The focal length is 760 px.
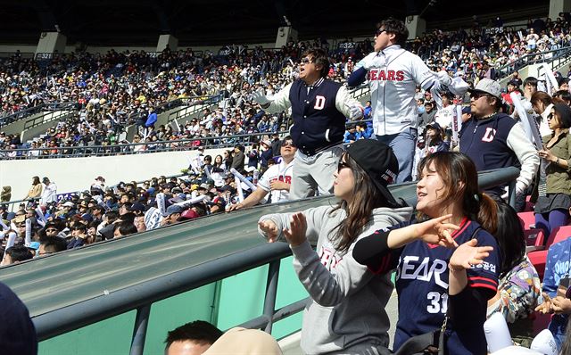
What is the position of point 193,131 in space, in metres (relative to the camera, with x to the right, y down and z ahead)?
(-2.81, -1.40, 23.31)

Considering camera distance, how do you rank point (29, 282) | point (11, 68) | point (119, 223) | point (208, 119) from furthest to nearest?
point (11, 68) → point (208, 119) → point (119, 223) → point (29, 282)

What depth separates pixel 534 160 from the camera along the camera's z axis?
4668 millimetres

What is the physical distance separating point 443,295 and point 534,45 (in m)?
18.2

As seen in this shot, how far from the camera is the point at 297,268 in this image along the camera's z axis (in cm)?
237

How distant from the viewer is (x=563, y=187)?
205 inches

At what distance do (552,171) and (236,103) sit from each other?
20.1 metres

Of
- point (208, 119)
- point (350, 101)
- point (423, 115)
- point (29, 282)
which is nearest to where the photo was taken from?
point (29, 282)

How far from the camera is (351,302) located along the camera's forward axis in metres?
2.51

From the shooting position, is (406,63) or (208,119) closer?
(406,63)

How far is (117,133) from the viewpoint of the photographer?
2652cm

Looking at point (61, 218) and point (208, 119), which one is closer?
point (61, 218)

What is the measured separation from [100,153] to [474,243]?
2262 centimetres

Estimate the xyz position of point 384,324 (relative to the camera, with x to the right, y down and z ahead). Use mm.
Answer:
(332, 490, 2553)

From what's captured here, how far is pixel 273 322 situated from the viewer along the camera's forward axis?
10.3 feet

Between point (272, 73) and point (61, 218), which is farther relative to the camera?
point (272, 73)

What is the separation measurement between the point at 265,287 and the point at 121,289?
895 mm

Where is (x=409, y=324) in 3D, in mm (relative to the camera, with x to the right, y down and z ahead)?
(400, 475, 2475)

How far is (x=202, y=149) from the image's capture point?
20281 millimetres

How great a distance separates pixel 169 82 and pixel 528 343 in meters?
28.5

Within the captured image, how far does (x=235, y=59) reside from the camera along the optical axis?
1254 inches

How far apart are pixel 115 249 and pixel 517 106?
108 inches

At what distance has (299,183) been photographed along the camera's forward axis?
18.6 ft
